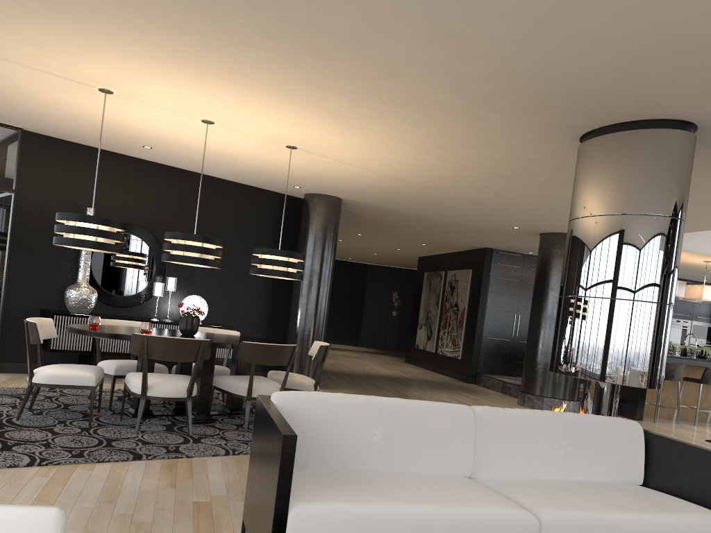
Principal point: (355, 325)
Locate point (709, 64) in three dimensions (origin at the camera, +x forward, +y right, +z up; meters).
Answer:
(3.31, 1.91, 1.41)

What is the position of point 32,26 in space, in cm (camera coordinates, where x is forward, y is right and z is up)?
(391, -206, 191)

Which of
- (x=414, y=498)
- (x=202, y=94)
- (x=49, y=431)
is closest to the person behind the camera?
(x=414, y=498)

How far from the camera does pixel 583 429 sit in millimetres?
3046

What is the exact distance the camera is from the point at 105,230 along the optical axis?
4.91 metres

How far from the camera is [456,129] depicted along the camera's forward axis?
496cm

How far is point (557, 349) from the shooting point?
470 cm

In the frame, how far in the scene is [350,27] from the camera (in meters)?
3.39

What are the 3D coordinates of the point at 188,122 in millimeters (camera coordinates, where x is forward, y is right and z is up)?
(5720, -1558, 1893)

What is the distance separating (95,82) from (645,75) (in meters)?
4.00

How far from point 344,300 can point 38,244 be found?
1330cm

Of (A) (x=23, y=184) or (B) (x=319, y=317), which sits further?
(B) (x=319, y=317)

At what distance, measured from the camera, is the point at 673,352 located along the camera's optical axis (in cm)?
997

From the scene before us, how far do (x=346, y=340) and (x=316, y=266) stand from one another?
37.8 feet

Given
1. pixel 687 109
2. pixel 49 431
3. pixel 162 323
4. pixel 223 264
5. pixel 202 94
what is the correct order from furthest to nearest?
1. pixel 223 264
2. pixel 162 323
3. pixel 202 94
4. pixel 49 431
5. pixel 687 109

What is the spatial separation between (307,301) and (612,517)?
649 cm

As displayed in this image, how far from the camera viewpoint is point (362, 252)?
54.3 feet

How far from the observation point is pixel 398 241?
12917 millimetres

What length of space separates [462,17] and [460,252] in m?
10.3

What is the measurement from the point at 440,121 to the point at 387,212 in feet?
15.2

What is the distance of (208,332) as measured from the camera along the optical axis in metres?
6.60

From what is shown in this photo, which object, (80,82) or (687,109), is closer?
(687,109)

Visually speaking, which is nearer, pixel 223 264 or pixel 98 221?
pixel 98 221
